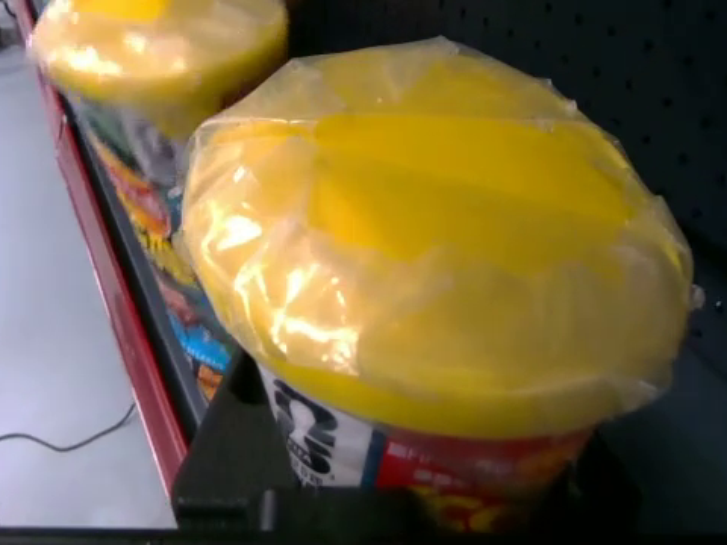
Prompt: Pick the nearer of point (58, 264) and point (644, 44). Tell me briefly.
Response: Point (644, 44), by the look of it.

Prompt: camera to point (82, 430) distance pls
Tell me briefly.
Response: Close to 113.3 centimeters.

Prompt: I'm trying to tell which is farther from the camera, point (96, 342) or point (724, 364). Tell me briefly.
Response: I think point (96, 342).

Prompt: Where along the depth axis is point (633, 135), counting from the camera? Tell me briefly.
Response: Point (633, 135) sits about 32.5 centimeters away.

